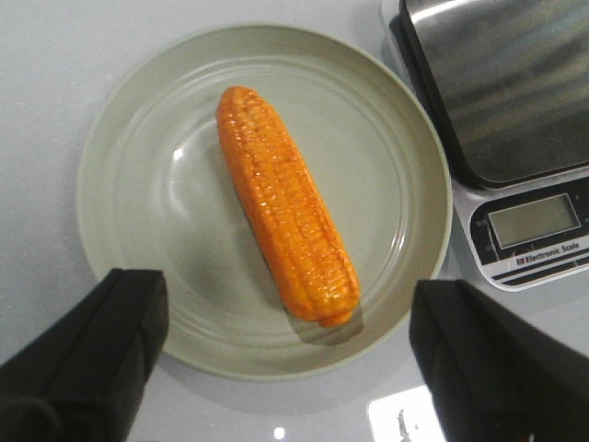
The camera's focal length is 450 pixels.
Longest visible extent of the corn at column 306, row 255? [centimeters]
Somewhere around 13.3 cm.

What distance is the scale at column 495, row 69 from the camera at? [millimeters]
Roughly 274 mm.

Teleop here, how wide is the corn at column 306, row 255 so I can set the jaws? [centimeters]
Just about 3.7 cm.

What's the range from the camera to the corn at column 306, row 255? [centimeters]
It's roughly 21.4 cm from the lens.

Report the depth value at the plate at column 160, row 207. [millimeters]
I'd estimate 248 mm.

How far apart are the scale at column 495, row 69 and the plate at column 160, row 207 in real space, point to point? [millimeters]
~213 mm

